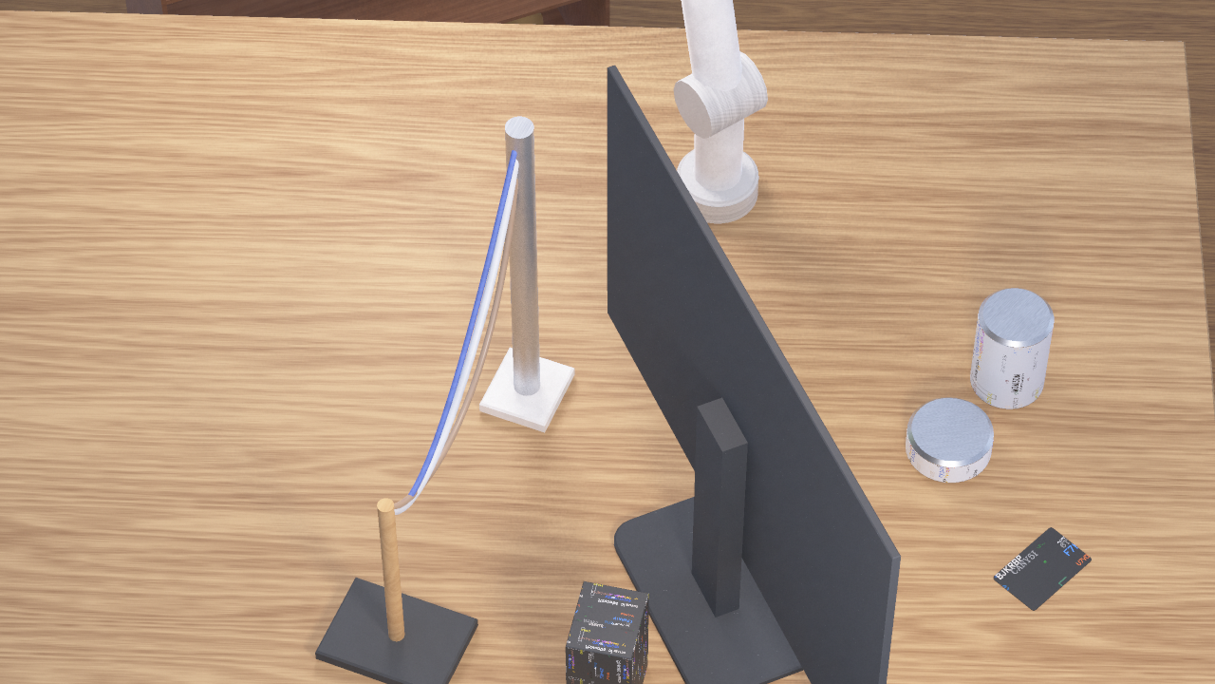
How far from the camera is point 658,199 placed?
324.5 cm

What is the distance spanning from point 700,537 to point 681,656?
11.7cm

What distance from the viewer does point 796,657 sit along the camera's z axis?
3401mm

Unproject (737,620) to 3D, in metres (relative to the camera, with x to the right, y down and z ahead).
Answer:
(0.123, 0.265, 3.426)

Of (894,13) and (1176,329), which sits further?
(894,13)

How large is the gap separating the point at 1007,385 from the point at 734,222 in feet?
1.19

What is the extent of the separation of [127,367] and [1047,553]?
937 millimetres

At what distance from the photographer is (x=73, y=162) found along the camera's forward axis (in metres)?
3.79

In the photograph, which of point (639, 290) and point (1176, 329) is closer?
point (639, 290)

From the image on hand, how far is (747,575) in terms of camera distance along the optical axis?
345.8cm

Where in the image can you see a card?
(1042, 568)

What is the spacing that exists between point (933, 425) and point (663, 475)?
0.27 m

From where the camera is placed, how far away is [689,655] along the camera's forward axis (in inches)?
133.95

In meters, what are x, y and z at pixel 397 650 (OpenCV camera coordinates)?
(-0.199, 0.291, 3.400)

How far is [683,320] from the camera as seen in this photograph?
3295 millimetres

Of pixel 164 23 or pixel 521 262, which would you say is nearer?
pixel 521 262

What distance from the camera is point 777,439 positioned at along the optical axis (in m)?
3.13

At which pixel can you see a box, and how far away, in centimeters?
(608, 636), 328.1 centimeters

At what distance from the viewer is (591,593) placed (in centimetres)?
331.0
